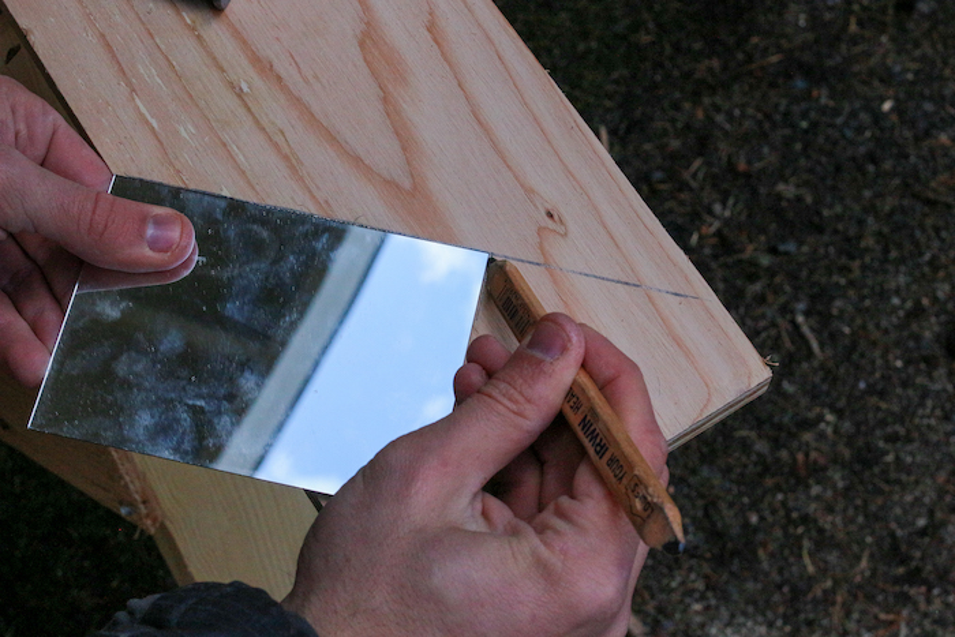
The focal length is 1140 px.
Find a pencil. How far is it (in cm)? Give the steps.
Position in the image: (596, 426)
Endpoints: (493, 259), (678, 551)
Span in the image = √((678 − 493)² + (551 − 259)²) = 346 px
Real span ≈ 12.1 cm
Distance from the camera = focal length × real span / span in the image = 1140 × 12.1 / 346 = 39.9 cm
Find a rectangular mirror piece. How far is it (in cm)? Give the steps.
Position in the image: (263, 345)
Endpoints: (47, 374), (472, 317)
Span in the image = √((472 − 47)² + (374 − 317)²) = 429 px
Real span ≈ 17.1 cm
Distance from the camera = focal length × real span / span in the image = 1140 × 17.1 / 429 = 45.4 cm
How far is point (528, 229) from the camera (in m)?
0.488
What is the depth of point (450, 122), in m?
0.502
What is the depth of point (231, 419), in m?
0.444
